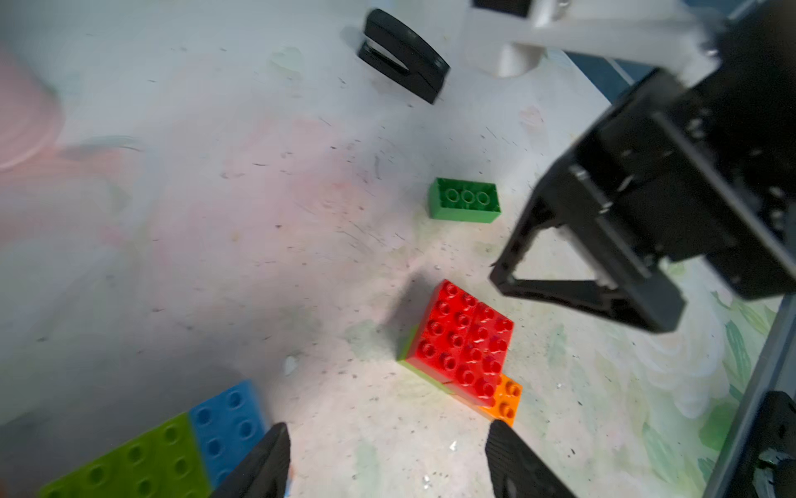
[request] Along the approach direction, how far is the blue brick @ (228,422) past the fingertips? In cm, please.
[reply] 4.0 centimeters in the pointing direction.
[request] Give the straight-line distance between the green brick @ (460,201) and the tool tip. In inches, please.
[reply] Around 8.2 inches to the green brick @ (460,201).
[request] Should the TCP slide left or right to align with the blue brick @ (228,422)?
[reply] Looks like left.
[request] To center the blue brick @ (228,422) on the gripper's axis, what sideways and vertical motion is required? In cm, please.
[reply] Go 8.9 centimeters to the left and 5.4 centimeters down.
